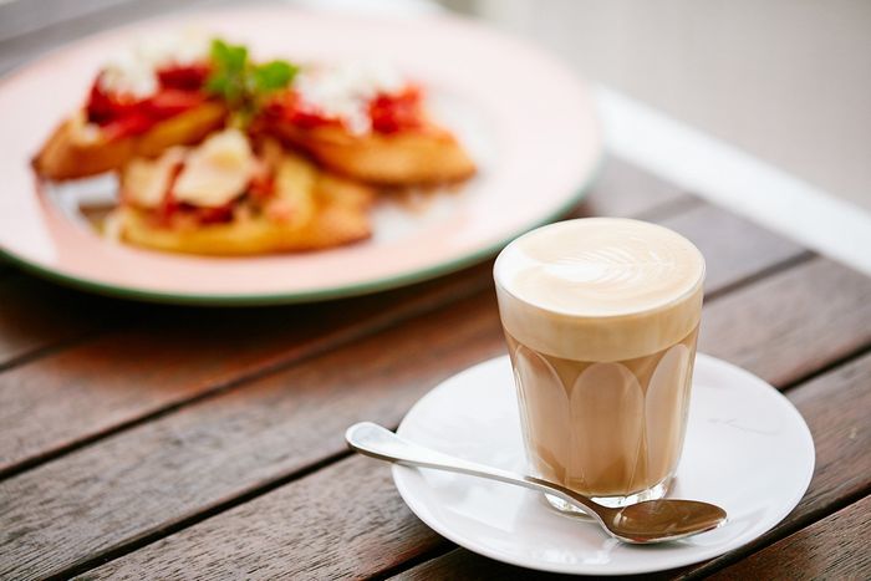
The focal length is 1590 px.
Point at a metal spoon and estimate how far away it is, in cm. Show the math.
Location: (610, 519)
Edge pixels: (345, 437), (722, 523)
Apparent span = √((722 - 345)² + (523 - 437)²) = 387 px
Physical span ≈ 13.5 cm
Depth = focal length × physical span / apparent span = 1590 × 13.5 / 387 = 55.5 cm
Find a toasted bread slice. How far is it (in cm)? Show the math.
Location: (268, 232)
Edge pixels: (116, 234), (372, 199)
Apparent span = √((372 - 116)² + (234 - 199)²) = 258 px
Physical span ≈ 12.6 cm
Depth = focal length × physical span / apparent span = 1590 × 12.6 / 258 = 77.7 cm
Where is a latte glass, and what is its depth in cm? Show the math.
Location: (601, 352)
Edge pixels: (594, 218), (611, 504)
Apparent span = √((611 - 594)² + (504 - 218)²) = 287 px
Physical span ≈ 10.1 cm
Depth = focal length × physical span / apparent span = 1590 × 10.1 / 287 = 56.0 cm
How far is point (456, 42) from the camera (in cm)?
95.8
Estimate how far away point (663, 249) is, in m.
0.562
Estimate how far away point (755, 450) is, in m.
0.577
